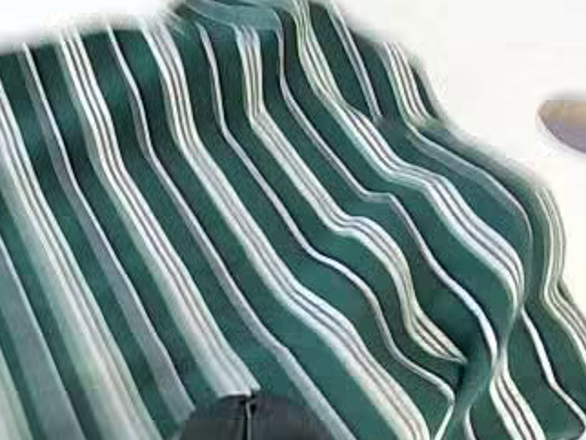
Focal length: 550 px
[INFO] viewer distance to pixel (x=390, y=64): 30.6cm
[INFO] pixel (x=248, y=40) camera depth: 28.6cm
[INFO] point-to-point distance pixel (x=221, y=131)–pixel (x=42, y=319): 11.3cm
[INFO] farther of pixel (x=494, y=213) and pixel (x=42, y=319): Pixel (x=494, y=213)
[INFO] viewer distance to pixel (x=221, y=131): 25.6cm
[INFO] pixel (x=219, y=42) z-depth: 28.2cm
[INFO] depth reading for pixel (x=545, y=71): 34.5cm
